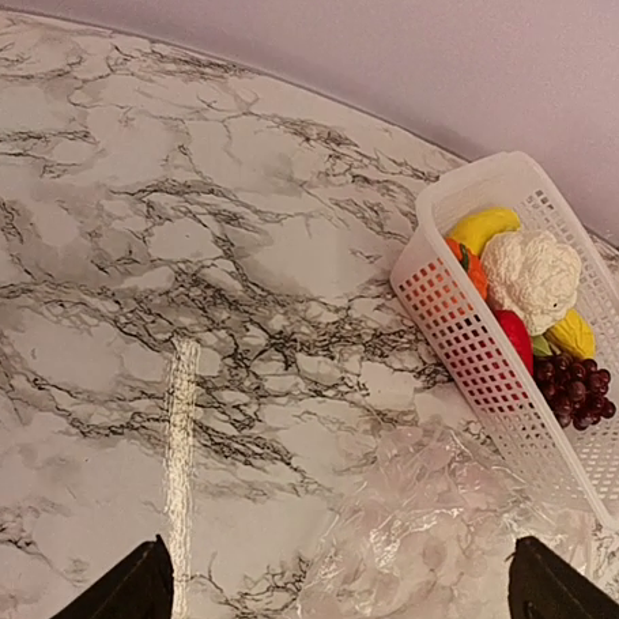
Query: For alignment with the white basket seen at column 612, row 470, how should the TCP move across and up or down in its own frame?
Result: In gripper coordinates, pointing the fingers straight at the white basket seen at column 612, row 470 calls for a shift of 28.3 cm to the right and 20.9 cm down.
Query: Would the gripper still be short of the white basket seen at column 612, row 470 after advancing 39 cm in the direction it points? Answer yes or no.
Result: No.
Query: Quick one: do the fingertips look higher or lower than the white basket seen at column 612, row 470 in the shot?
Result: The fingertips are lower in the shot.
